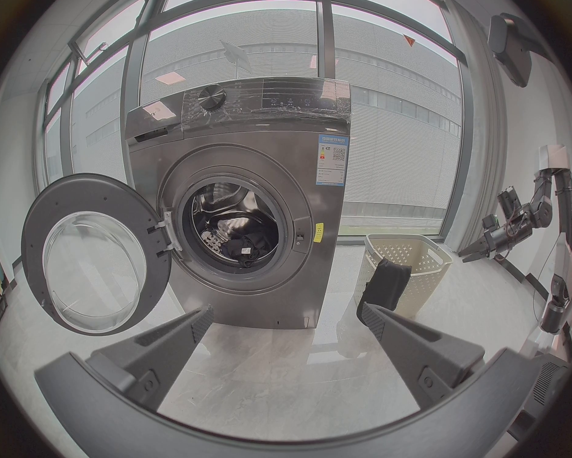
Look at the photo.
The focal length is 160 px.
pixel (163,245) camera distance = 38 cm
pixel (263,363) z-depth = 47 cm
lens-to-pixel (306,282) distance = 47 cm
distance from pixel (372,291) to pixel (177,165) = 71 cm
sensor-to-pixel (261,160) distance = 33 cm
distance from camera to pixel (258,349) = 52 cm
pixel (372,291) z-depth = 50 cm
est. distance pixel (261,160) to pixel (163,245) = 35 cm
